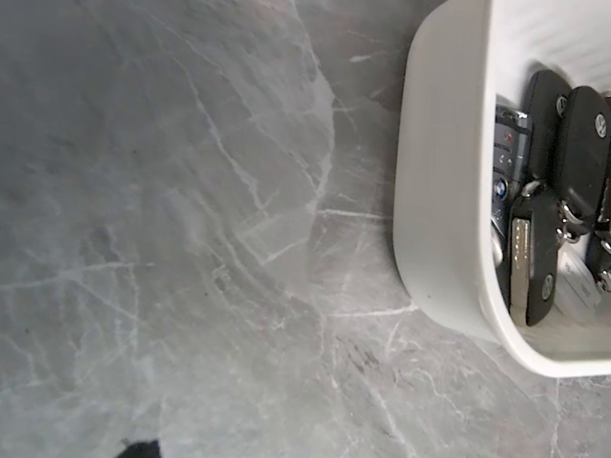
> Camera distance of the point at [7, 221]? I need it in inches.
5.9 inches.
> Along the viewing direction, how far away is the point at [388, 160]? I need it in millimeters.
211 millimeters.
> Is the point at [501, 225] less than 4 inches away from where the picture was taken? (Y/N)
N.
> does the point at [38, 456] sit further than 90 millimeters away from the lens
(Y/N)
Y.
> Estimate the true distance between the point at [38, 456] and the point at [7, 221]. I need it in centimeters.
6.1 centimeters.
